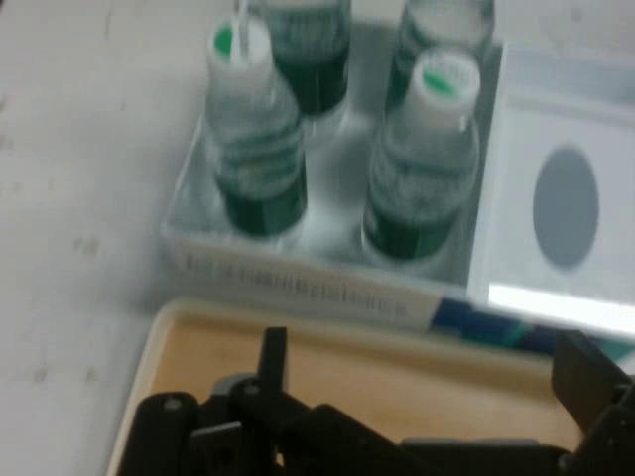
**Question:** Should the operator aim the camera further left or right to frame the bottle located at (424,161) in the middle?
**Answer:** Right

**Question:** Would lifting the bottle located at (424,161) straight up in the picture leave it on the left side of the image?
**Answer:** No

